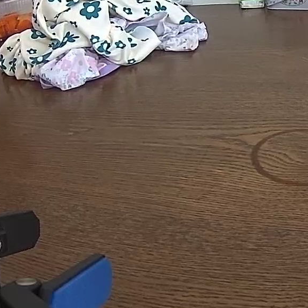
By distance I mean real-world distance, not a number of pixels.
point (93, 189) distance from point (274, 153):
6 inches
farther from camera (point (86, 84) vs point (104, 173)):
point (86, 84)
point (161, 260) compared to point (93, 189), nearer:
point (161, 260)
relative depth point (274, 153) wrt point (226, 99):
-4 inches
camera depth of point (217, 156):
14 inches
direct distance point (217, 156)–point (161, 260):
5 inches
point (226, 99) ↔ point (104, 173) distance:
7 inches
